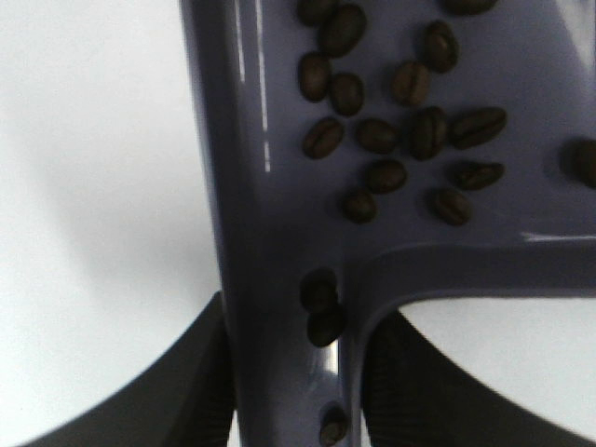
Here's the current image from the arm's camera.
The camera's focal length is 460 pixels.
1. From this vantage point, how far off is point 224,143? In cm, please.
Approximately 11.8 cm
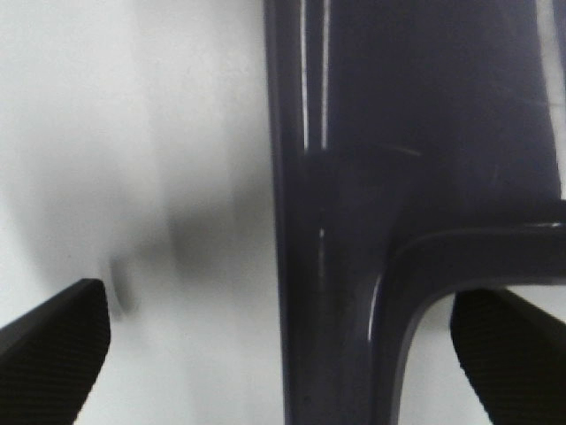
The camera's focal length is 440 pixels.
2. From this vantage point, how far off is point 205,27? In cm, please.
Approximately 11.1 cm
